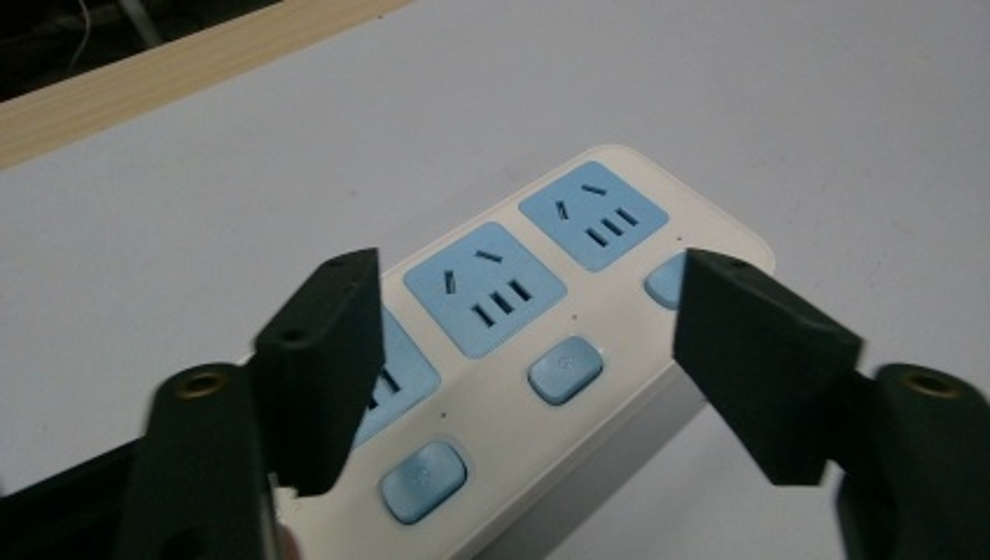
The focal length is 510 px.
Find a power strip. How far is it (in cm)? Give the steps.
Position in the image: (531, 304)
Opposite edges: (294, 530), (690, 189)
Apparent span = √((690 - 294)² + (530 - 189)²) = 523 px
Real span ≈ 14.2 cm
Depth = focal length · real span / apparent span = 510 · 14.2 / 523 = 13.8 cm
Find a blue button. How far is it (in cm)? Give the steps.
Position in the image: (428, 477)
Opposite edges: (390, 507), (456, 455)
Apparent span = √((456 - 390)² + (507 - 455)²) = 84 px
Real span ≈ 1.7 cm
Depth = focal length · real span / apparent span = 510 · 1.7 / 84 = 10.3 cm
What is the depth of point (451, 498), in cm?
11.0
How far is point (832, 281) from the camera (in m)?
0.17
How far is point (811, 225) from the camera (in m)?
0.19
